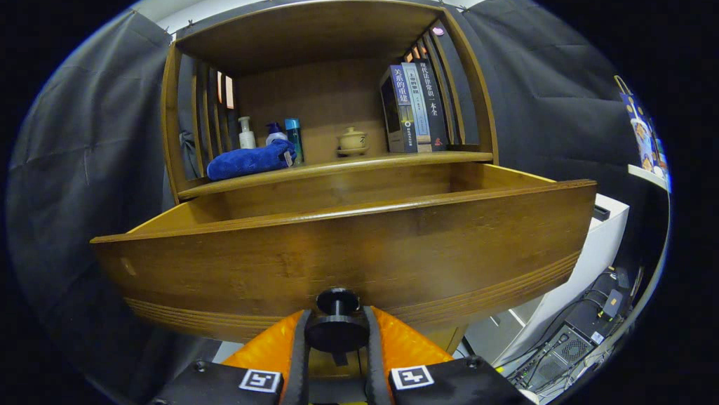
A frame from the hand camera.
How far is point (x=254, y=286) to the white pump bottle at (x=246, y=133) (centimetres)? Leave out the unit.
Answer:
61.7
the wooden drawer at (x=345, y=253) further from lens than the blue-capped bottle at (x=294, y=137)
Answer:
No
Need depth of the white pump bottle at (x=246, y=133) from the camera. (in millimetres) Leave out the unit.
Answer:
606
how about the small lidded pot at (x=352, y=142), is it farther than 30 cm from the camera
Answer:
Yes
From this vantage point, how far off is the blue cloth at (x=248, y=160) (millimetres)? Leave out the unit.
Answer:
428
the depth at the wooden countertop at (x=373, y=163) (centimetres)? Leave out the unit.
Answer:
34.0
